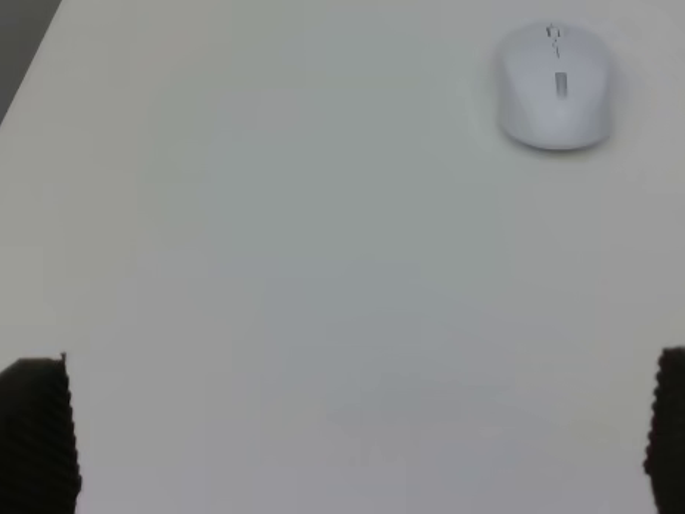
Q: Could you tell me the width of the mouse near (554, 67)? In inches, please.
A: 2.2 inches
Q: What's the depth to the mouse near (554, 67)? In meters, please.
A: 0.458 meters
